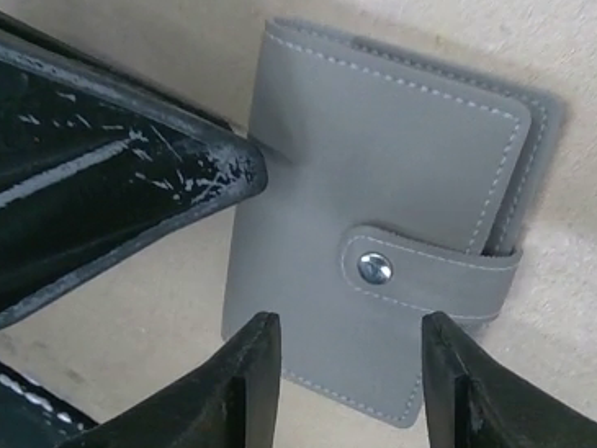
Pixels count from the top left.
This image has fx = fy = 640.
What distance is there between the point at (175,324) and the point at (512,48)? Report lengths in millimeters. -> 153
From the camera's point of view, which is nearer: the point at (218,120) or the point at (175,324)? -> point at (218,120)
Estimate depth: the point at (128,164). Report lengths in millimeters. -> 148
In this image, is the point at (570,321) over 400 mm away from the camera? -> no
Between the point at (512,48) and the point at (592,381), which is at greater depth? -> point at (592,381)
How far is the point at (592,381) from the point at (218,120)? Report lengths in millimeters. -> 138
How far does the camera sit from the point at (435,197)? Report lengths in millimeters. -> 176
